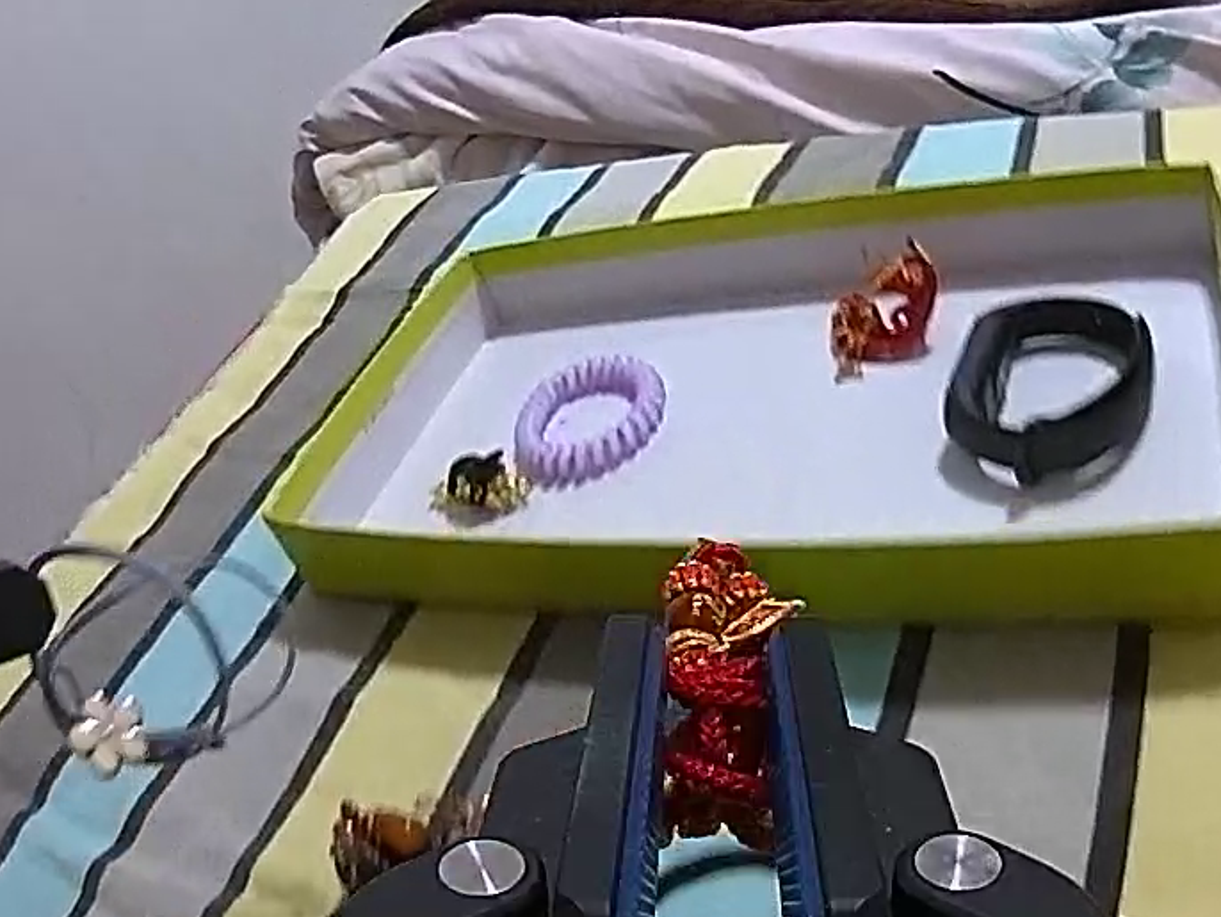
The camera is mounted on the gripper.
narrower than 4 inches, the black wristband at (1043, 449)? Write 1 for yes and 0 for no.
1
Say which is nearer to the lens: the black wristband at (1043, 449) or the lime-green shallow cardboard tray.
The lime-green shallow cardboard tray.
